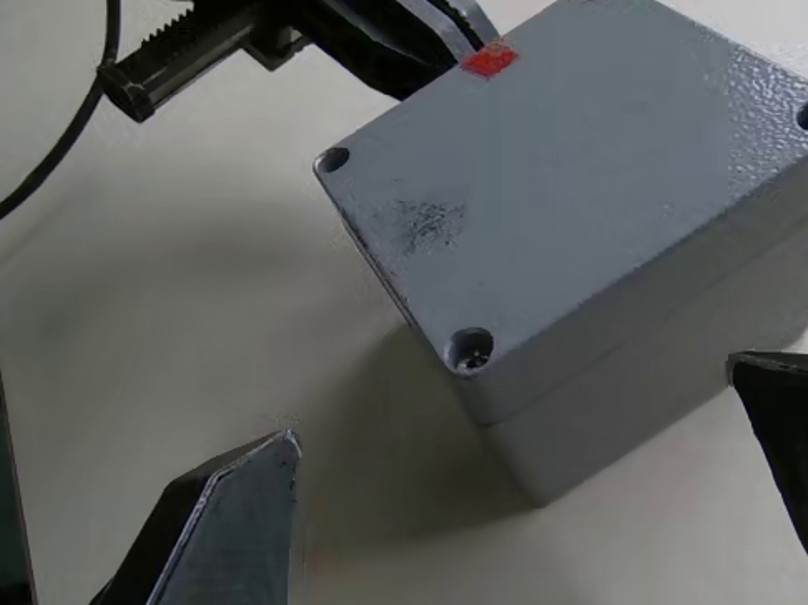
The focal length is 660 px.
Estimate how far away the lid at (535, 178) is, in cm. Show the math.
Real size: about 8.1 cm
Endpoints: (383, 278), (740, 46)
Apparent size = sqrt((740 - 383)^2 + (278 - 46)^2) = 426 px
Distance from the camera = focal length * real size / apparent size = 660 * 8.1 / 426 = 12.5 cm
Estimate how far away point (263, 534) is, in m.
0.088
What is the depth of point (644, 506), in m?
0.154
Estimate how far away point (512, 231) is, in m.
0.120
